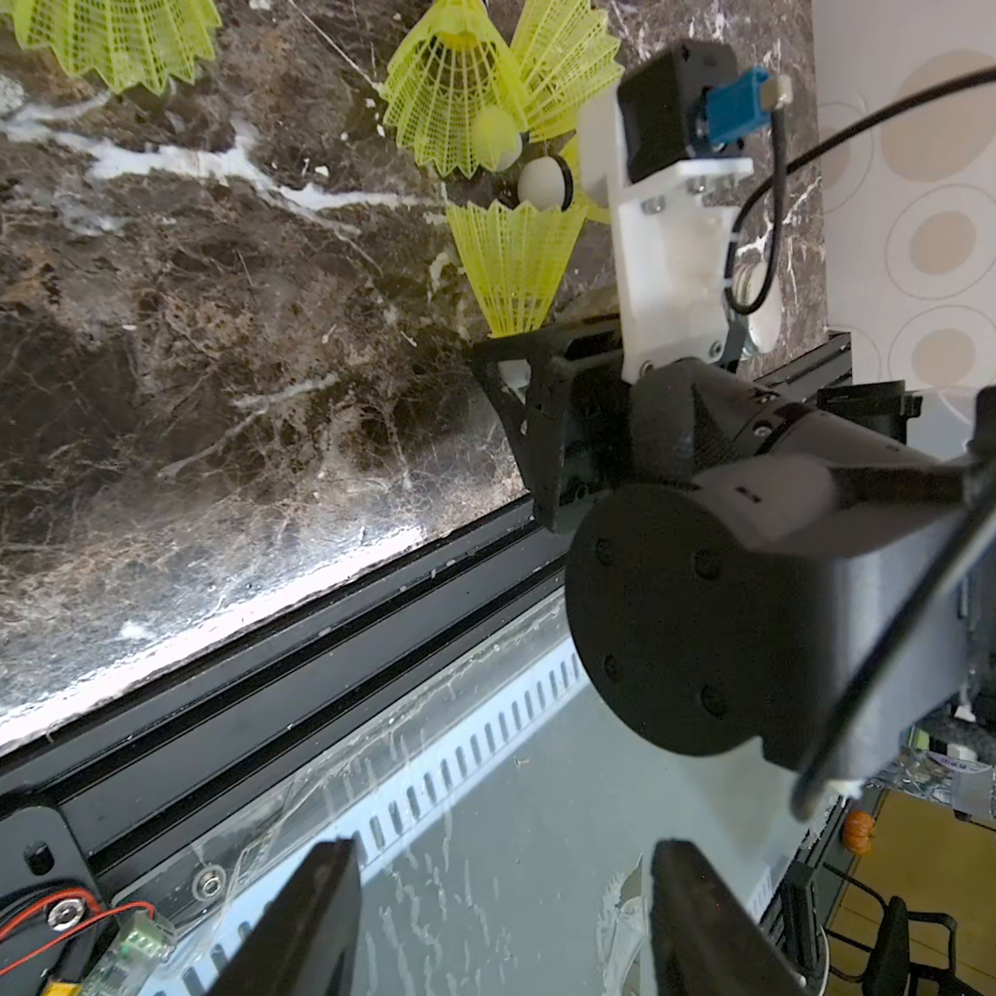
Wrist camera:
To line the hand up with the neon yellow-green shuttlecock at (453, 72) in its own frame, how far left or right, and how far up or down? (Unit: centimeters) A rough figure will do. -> Move the gripper 2 cm left and 14 cm up.
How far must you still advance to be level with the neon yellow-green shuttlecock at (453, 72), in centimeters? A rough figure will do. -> Close to 26 cm.
